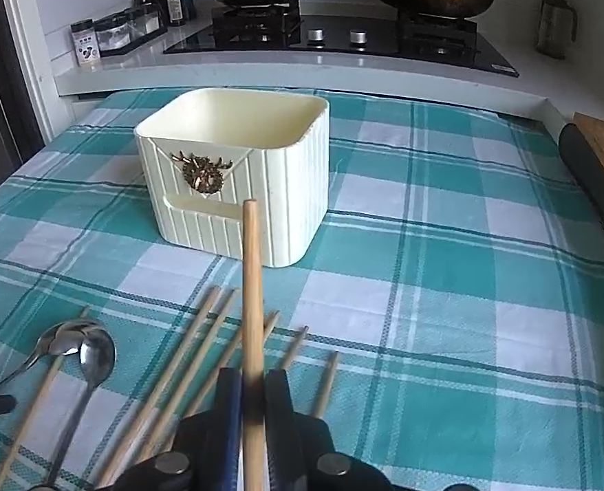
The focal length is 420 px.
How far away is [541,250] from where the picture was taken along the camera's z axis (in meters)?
0.42

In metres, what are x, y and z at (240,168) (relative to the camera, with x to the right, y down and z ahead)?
(-0.049, -0.063, 0.339)

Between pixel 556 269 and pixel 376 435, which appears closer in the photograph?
pixel 376 435

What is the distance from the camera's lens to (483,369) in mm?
312

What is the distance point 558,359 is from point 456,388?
0.11m

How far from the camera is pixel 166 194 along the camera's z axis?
0.39 metres

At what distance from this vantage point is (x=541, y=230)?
0.45 m

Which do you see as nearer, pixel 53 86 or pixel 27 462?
pixel 27 462

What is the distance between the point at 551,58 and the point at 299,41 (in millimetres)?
695

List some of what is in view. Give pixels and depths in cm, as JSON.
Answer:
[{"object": "holder", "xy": [237, 171], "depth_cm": 34.1}, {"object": "spoons", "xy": [88, 349], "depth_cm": 30.6}, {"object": "teal checked tablecloth", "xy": [464, 343], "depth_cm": 33.4}]

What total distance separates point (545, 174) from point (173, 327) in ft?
1.79

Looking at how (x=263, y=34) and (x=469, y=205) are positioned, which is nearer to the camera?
(x=469, y=205)

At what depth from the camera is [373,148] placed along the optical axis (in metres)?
0.59

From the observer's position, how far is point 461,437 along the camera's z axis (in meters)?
0.27

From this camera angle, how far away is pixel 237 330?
34.4cm

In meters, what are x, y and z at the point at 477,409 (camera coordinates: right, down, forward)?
(0.136, 0.121, 0.285)

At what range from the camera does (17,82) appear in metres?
0.76

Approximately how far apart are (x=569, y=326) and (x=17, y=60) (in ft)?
3.53
